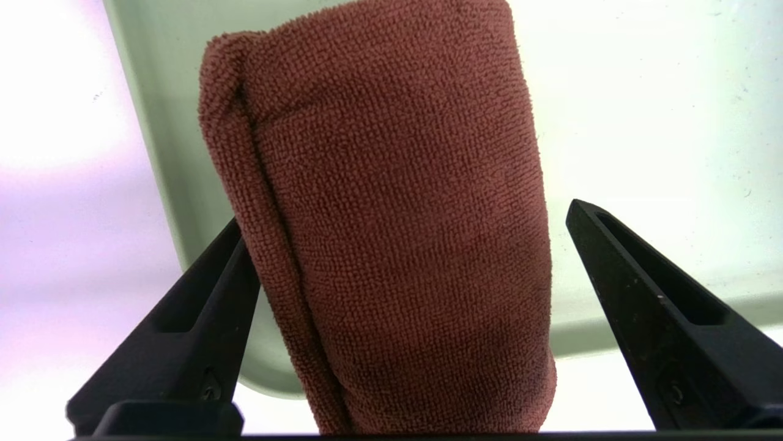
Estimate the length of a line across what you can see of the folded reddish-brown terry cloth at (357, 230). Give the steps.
Physical span ≈ 7.2 cm
Endpoints: (248, 248), (544, 200)
Apparent span = √((544 - 248)² + (248 - 200)²) = 300 px
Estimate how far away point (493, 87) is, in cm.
8.5
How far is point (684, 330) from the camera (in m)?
0.073
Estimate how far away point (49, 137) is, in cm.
13.6
